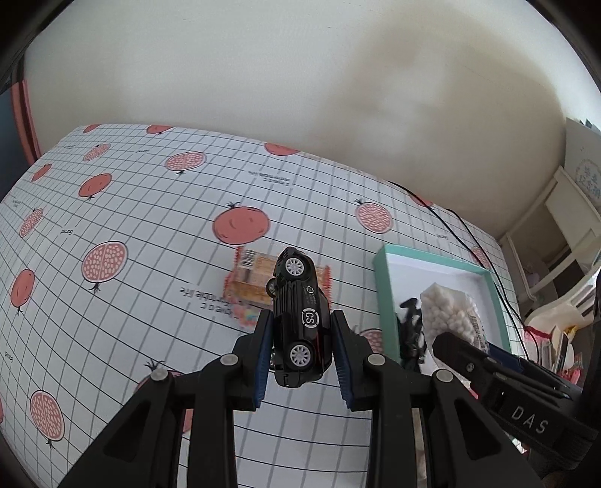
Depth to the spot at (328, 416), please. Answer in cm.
17.3 cm

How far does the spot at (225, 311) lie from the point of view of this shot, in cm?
21.2 cm

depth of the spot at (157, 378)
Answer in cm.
6.1 cm

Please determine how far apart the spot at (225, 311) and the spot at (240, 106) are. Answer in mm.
441 mm

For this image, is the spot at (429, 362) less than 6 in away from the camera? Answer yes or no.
no

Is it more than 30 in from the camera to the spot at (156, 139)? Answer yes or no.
no

